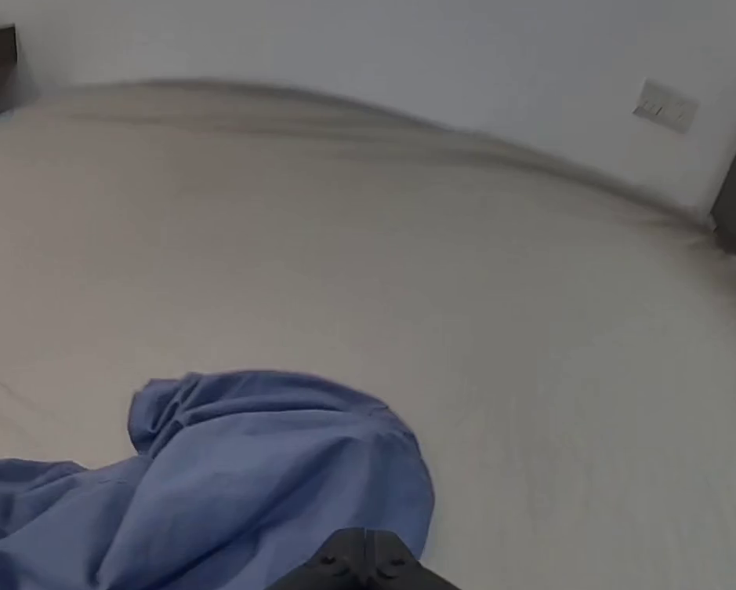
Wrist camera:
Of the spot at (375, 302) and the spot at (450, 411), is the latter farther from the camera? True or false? False.
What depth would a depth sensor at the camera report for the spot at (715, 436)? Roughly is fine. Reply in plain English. Somewhere near 38 centimeters.
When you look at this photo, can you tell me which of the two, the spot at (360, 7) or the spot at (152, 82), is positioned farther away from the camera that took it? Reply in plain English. The spot at (152, 82), it's more distant.
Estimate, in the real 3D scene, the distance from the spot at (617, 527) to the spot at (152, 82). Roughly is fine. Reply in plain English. I get 144 centimeters.
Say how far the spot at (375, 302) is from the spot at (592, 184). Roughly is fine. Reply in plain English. About 80 centimeters apart.
